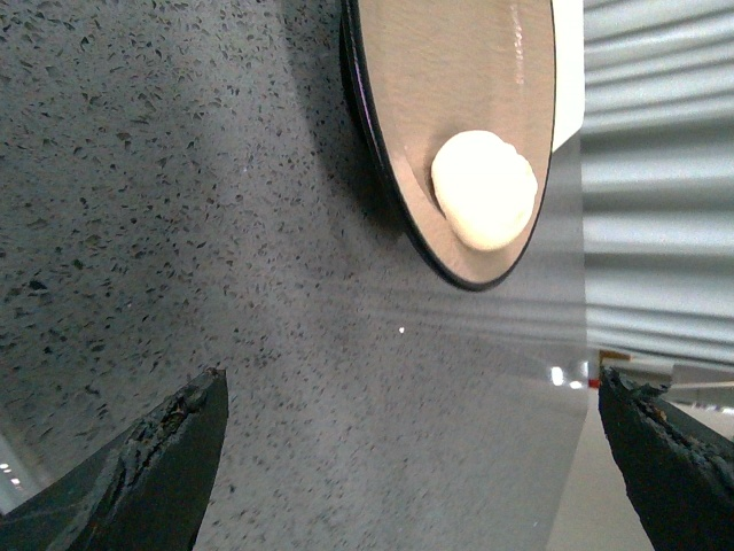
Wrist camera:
end effector tip to the white bun distance (cm) = 12
